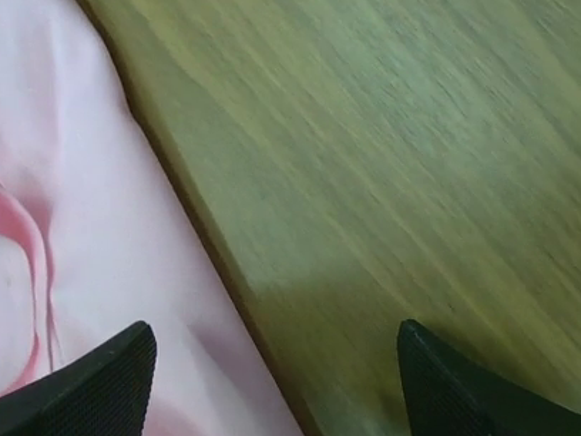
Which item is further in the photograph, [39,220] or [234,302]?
[39,220]

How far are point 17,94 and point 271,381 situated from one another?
0.132m

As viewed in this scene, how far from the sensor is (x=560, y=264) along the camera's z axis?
132 millimetres

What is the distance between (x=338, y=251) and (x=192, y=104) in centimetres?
6.4

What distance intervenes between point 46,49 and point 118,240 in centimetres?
7.0

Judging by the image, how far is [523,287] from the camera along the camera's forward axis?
0.136 m

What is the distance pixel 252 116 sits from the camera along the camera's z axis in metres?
0.166

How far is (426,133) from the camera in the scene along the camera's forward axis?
14.5cm

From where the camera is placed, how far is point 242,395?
16.8cm

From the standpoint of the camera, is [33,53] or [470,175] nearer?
[470,175]

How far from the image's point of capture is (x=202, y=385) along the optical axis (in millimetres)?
174

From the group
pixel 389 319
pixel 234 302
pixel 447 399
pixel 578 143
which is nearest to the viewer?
pixel 447 399

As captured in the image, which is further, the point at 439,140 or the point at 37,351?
the point at 37,351

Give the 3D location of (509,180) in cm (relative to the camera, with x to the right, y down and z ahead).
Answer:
(5.3, -0.9, 13.7)

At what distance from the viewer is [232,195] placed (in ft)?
0.557

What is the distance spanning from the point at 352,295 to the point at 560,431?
0.084 m

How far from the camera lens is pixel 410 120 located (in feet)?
0.480

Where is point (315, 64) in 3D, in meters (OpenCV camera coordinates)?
(0.007, -0.042, 0.157)

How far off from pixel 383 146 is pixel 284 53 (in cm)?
4.0

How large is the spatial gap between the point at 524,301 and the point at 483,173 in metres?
0.033

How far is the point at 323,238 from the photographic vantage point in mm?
158

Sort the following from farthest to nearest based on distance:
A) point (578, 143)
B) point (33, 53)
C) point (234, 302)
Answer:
point (33, 53)
point (234, 302)
point (578, 143)

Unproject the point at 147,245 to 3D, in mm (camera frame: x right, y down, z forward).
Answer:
(-45, 9, 175)
